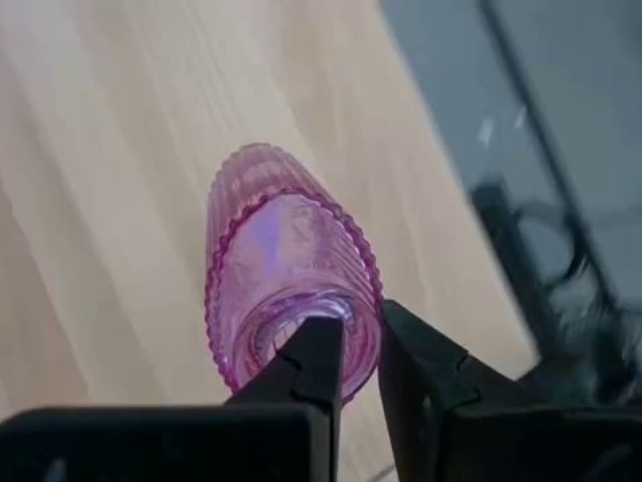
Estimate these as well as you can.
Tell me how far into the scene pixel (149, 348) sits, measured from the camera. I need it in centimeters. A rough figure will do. 20
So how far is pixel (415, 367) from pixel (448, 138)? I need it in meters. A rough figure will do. 1.50
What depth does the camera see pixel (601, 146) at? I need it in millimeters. 1687
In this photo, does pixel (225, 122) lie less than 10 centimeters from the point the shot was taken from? nope
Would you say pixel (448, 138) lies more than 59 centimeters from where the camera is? yep
